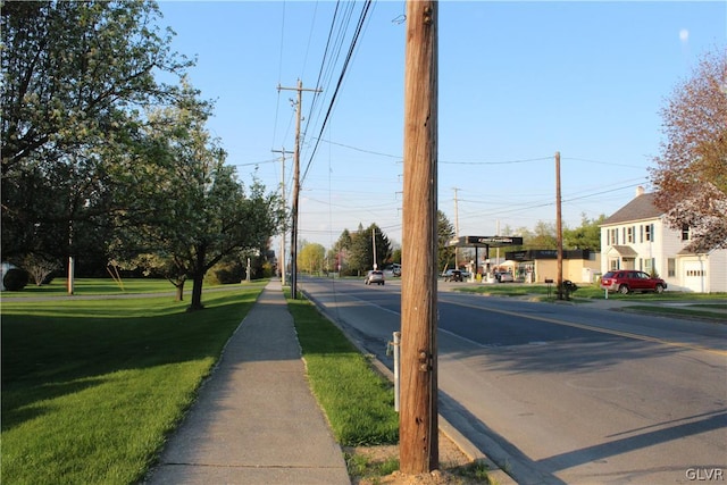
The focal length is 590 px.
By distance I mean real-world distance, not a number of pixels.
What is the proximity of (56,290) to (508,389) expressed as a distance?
45196mm

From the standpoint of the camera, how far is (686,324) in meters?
18.7

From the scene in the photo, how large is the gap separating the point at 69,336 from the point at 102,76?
27.9ft

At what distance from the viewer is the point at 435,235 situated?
4.74m

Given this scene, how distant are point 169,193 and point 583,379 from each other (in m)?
8.01

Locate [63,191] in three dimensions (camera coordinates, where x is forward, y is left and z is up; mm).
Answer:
(10227, 5205, 885)

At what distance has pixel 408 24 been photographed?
4797 mm

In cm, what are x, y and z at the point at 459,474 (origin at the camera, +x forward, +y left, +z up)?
(481, -78, -189)

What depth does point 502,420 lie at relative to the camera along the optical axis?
7031 millimetres

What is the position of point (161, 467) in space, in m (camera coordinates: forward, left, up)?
(4.76, 1.63, -1.81)

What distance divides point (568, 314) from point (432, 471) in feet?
62.1

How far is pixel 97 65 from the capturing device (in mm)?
9688

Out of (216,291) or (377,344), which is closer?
(377,344)

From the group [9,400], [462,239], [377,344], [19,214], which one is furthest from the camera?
[462,239]

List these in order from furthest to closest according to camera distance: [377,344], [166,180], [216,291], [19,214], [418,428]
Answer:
[216,291], [377,344], [166,180], [19,214], [418,428]

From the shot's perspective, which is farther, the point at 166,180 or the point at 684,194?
the point at 684,194

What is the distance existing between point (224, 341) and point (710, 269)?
40312 mm

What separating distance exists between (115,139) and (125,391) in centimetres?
455

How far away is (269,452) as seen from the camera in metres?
5.22

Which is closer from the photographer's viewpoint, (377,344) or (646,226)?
(377,344)

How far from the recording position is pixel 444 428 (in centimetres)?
607

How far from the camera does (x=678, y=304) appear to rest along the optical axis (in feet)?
90.2

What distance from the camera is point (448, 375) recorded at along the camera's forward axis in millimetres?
9859
